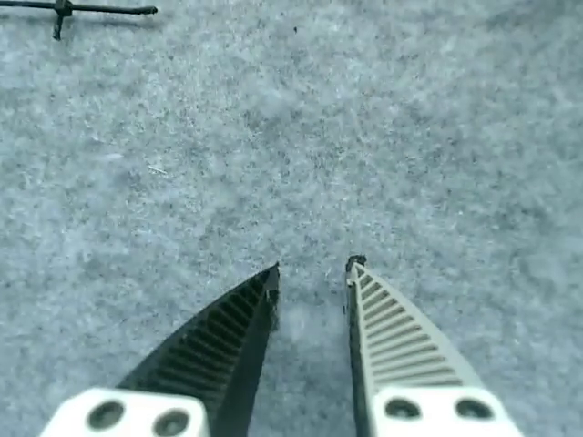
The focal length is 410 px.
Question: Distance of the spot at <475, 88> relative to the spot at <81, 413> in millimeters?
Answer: 132

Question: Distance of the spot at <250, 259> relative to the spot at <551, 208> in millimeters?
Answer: 94

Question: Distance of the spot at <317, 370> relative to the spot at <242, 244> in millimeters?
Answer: 47

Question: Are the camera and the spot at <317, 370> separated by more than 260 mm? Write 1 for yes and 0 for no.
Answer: 0

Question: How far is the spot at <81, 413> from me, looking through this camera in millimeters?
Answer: 73

